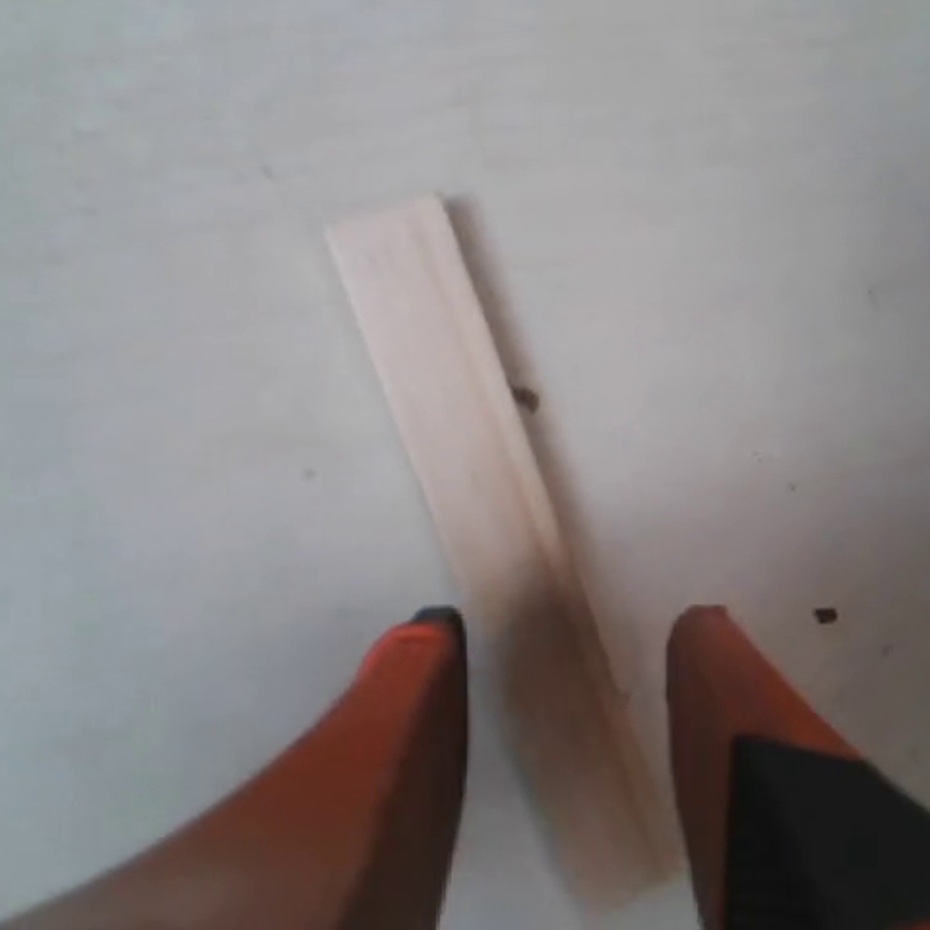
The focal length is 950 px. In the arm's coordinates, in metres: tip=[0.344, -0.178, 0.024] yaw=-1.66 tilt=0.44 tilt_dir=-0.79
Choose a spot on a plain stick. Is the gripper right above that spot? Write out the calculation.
Plain stick: at (498, 543)
Going straight down, the gripper lands at: (520, 621)
Offset right in the image ≈ -0.003 m
Offset up in the image ≈ 0.012 m
Image right, in the arm's axes = (cos(yaw), sin(yaw)) = (cos(-1.66), sin(-1.66)) = (-0.089, -0.996)
Image up, in the arm's axes = (-sin(yaw), cos(yaw)) = (0.996, -0.089)
Move = offset right × image right + offset up × image up = -0.003 × (-0.089, -0.996) + 0.012 × (0.996, -0.089) = (0.012, 0.002) m
New position = tip + move = (0.344, -0.178) + (0.012, 0.002) = (0.356, -0.176) m
Distance to move = √(0.012² + 0.002²) = 0.012 m
Lined up (within 0.02 m)? 0.012 < 0.02, so yes
